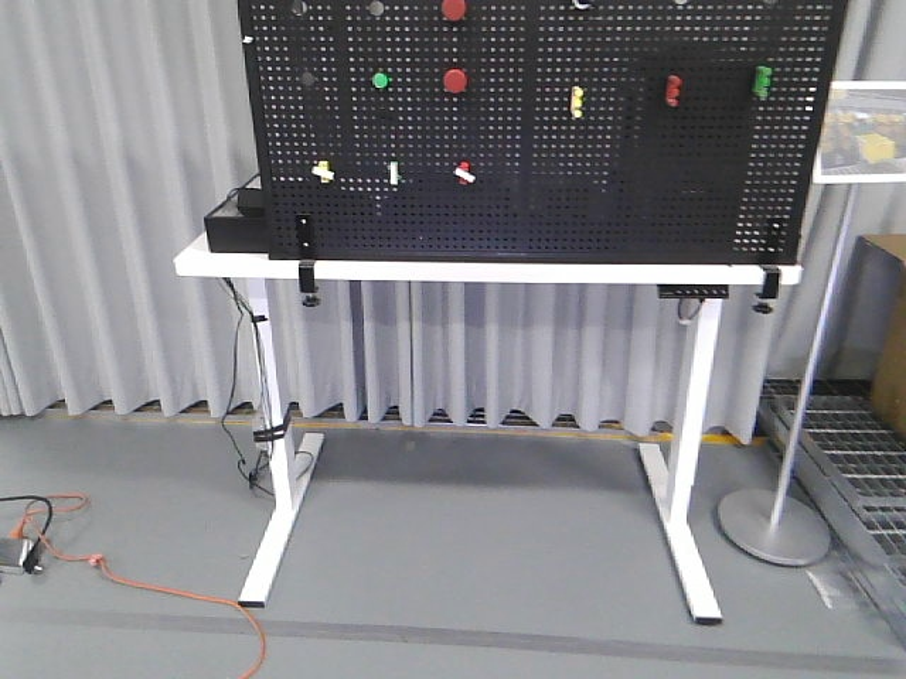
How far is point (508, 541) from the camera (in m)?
1.840
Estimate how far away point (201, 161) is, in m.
2.041
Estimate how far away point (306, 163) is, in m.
1.226
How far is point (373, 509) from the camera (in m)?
1.973
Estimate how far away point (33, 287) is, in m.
2.212
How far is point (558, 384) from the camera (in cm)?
222.2
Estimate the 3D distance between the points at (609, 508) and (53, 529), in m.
1.496
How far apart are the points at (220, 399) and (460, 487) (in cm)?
86.5
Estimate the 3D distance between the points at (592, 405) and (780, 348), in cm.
67.1
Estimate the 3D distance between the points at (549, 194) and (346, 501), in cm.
115.4
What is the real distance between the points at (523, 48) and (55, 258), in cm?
169.3
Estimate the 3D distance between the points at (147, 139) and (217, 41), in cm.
37.9
